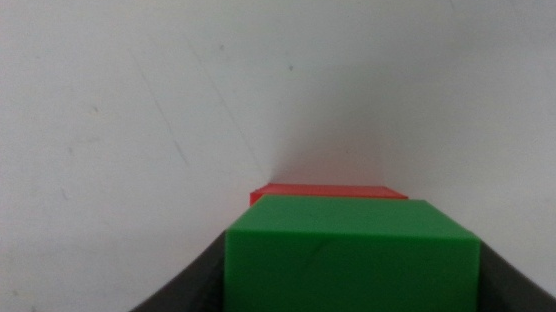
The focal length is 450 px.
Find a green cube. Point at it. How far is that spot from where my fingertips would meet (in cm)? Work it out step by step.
Where the fingertips would meet: pixel (342, 268), depth: about 11.9 cm
Green cube: pixel (349, 263), depth: about 9.4 cm
Ahead = object depth - fingertip depth = 9.4 - 11.9 = -2.5 cm
Right of the fingertips: about 0.0 cm
Down from the fingertips: about -0.8 cm
Straight-line distance = sqrt(ahead^2 + right^2 + down^2) = sqrt((-2.5)^2 + 0.0^2 + (-0.8)^2) = 2.6 cm
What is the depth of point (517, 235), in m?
0.190
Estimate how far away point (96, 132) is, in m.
0.185
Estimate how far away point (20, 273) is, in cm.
18.6
